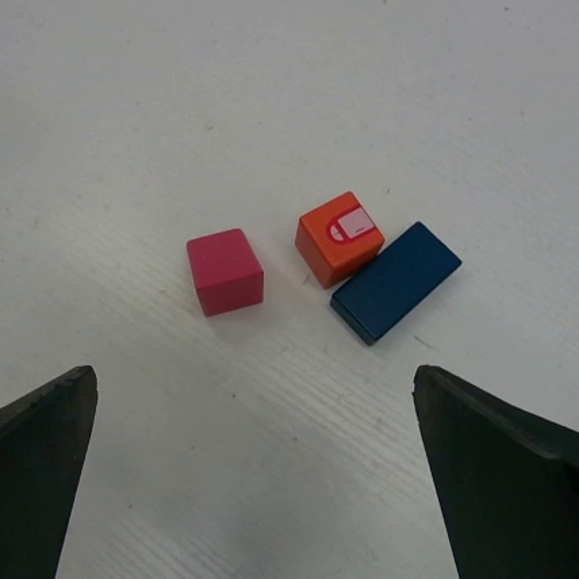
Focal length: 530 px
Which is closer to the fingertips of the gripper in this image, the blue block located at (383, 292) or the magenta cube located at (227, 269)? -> The magenta cube
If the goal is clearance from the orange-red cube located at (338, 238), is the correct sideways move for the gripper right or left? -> Left
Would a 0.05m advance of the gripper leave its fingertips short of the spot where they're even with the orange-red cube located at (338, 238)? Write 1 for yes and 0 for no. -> 1
